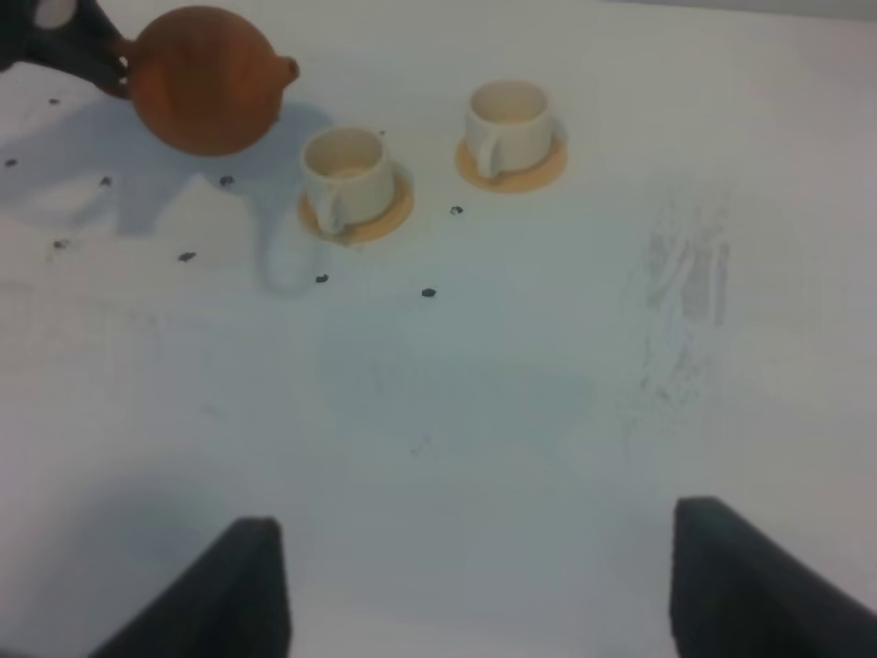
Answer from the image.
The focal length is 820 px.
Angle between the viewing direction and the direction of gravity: 42°
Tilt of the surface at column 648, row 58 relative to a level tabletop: 0°
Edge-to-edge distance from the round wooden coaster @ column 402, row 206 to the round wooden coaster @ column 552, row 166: 3.5 centimeters
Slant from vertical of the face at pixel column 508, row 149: 3°
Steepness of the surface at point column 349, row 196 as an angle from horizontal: 88°
